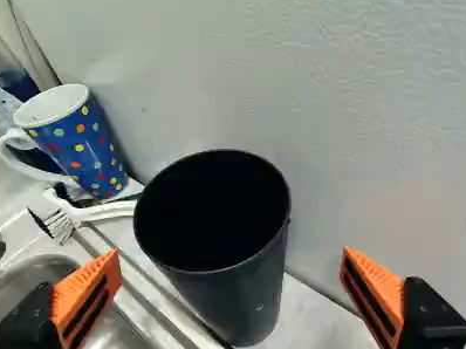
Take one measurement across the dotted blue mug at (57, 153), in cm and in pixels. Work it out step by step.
Physical size ≈ 12.9 cm
Endpoints: (22, 171), (109, 128)
Apparent size = √((109 - 22)² + (171 - 128)²) = 97 px
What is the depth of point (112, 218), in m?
0.388
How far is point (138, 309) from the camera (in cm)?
29.8
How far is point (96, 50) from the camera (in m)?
0.273
